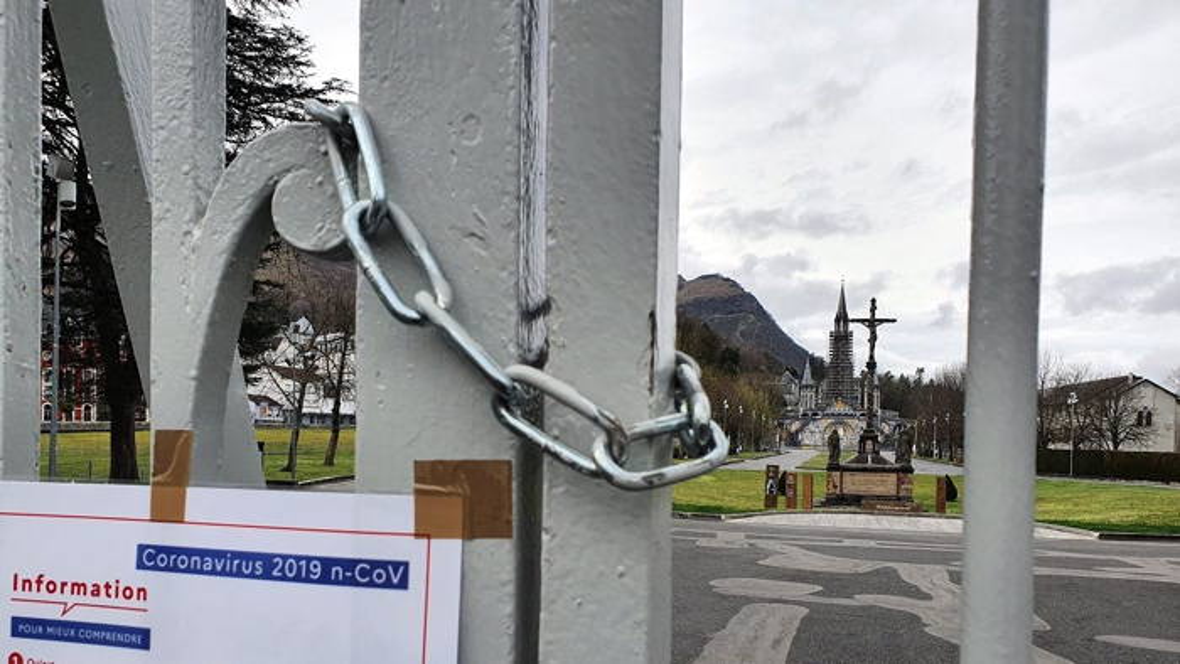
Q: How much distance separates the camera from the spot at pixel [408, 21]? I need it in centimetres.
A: 63.6 cm.
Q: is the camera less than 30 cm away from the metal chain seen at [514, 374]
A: Nope.
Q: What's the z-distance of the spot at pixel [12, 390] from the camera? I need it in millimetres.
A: 673 mm.
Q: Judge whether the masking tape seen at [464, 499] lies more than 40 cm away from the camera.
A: Yep.
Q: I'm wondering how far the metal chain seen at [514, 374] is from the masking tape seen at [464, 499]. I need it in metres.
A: 0.073 m.
